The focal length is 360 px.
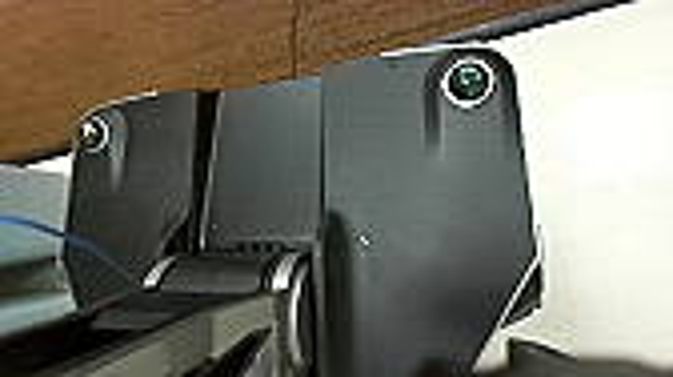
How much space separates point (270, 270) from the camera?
35.5 centimetres

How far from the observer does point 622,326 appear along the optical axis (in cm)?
56.0

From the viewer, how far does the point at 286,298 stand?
0.338 m

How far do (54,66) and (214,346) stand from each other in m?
1.065

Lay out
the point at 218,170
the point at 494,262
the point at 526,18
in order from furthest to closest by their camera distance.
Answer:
the point at 526,18 → the point at 218,170 → the point at 494,262

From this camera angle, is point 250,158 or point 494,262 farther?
point 250,158

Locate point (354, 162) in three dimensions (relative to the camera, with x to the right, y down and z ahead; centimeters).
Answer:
(2.3, -3.1, 43.5)

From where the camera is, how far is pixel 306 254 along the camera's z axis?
0.382m

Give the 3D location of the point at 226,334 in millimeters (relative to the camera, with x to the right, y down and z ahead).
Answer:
(-81, 109, 268)

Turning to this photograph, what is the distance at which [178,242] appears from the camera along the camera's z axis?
49.1 centimetres

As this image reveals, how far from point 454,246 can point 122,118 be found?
1.674 ft

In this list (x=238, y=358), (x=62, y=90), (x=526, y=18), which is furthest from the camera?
(x=62, y=90)

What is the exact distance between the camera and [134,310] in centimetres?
28.8

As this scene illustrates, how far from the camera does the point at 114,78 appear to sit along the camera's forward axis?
2.854 ft

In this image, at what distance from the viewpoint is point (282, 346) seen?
323 millimetres

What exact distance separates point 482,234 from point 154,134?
1.529 feet

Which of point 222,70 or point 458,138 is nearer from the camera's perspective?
point 458,138

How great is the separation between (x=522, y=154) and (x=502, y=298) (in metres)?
0.156

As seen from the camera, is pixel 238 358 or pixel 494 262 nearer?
pixel 238 358

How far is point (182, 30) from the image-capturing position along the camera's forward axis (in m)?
0.812

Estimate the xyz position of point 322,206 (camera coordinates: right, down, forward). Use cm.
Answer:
(-1.6, 2.2, 43.8)

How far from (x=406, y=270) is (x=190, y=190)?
1.012 ft

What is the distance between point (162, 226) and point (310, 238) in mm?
214
